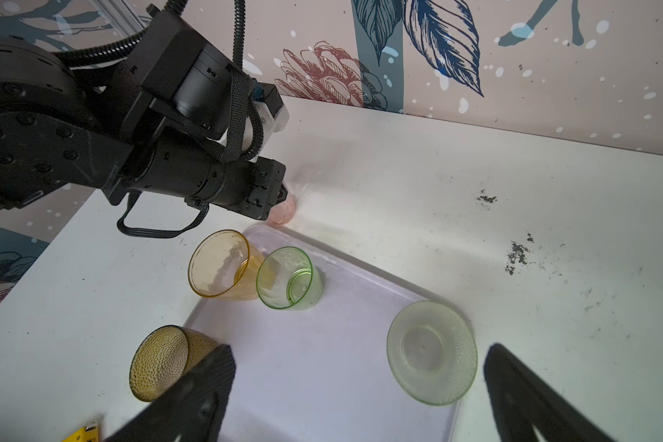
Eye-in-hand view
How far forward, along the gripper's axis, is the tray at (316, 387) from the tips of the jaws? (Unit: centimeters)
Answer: Something like 13.8 cm.
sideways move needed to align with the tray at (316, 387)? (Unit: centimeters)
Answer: Maybe 5.3 cm left.
